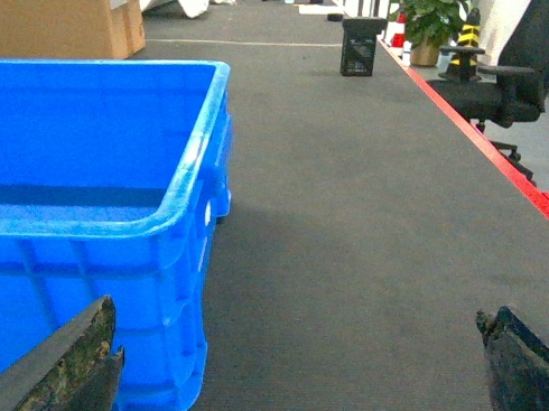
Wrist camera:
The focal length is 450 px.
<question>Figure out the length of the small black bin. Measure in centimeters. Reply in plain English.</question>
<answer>The longest side of the small black bin is approximately 13 centimeters.</answer>
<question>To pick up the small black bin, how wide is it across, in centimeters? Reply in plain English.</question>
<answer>A grasp on the small black bin requires a jaw opening of about 8 centimeters.</answer>
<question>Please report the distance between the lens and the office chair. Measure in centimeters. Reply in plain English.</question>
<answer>The scene depth at the office chair is 212 centimeters.</answer>
